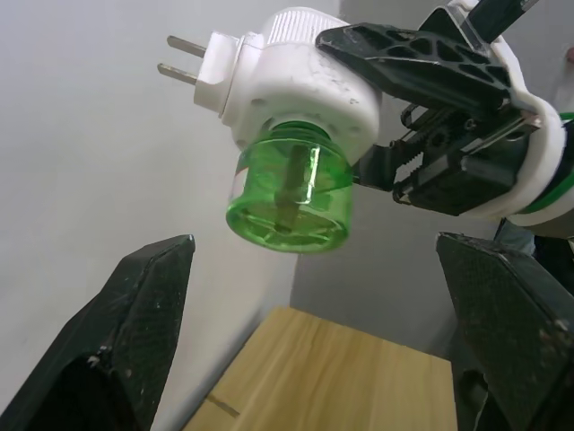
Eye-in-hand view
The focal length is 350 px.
lens-to-pixel x=404, y=40 distance (centimeters): 12
lens-to-pixel x=378, y=363 distance (centimeters): 52
lens-to-pixel x=501, y=120 distance (centimeters): 12
lens-to-pixel x=268, y=109 distance (centimeters): 12
lens-to-pixel x=470, y=315 distance (centimeters): 8
lens-to-pixel x=475, y=214 distance (centimeters): 16
